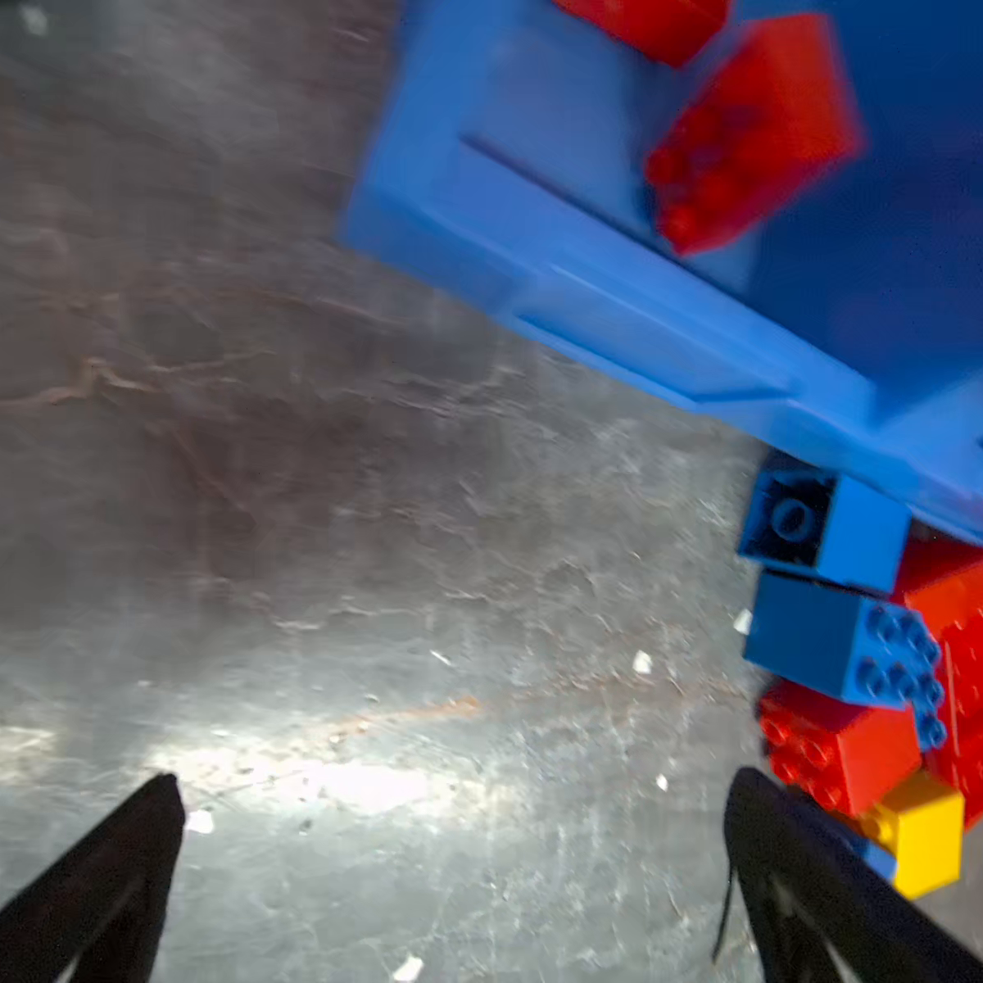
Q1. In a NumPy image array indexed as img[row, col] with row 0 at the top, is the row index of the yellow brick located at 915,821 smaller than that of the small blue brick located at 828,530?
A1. no

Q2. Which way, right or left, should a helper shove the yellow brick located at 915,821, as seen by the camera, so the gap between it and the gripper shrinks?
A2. left

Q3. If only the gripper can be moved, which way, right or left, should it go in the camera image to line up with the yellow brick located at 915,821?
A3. right

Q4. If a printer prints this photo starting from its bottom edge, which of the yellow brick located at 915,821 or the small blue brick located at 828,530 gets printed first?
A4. the yellow brick

